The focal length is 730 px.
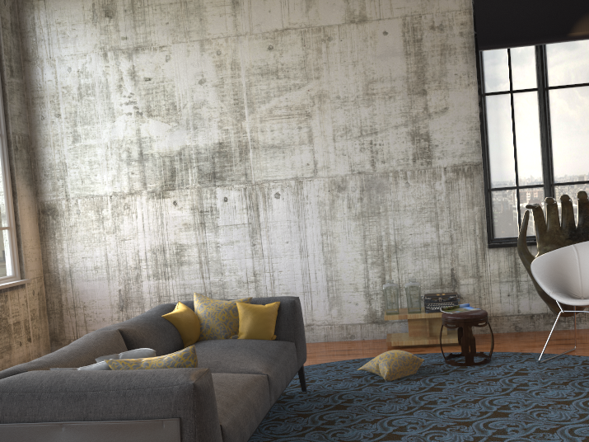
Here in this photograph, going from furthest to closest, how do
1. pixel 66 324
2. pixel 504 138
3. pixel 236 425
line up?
1. pixel 66 324
2. pixel 504 138
3. pixel 236 425

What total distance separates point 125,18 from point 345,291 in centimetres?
401

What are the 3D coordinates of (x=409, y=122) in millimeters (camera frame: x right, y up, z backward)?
(1261, 1075, -8026)

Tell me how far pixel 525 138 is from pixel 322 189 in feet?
7.44

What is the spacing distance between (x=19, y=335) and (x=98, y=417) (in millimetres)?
5229

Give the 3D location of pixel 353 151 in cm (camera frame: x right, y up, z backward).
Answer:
(66, 77, -813)

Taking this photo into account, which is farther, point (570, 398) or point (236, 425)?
point (570, 398)

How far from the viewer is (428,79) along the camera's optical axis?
798 cm

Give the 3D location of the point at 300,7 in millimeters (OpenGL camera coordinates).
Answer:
(64, 2364, -8164)

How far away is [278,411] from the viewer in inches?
219

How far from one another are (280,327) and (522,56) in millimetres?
4270

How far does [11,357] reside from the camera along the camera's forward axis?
310 inches

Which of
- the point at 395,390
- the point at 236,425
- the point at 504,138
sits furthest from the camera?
the point at 504,138

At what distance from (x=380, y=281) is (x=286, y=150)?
1.81 metres

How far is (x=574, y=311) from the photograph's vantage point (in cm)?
632

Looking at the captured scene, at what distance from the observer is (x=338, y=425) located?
5104 millimetres

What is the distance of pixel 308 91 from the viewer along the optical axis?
322 inches

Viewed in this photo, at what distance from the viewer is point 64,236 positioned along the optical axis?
8657mm

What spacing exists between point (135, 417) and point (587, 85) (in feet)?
21.0

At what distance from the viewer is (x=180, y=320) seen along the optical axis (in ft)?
18.3

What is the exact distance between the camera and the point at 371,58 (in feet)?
26.5

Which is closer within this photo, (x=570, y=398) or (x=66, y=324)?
(x=570, y=398)

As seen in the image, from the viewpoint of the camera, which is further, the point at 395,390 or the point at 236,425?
the point at 395,390
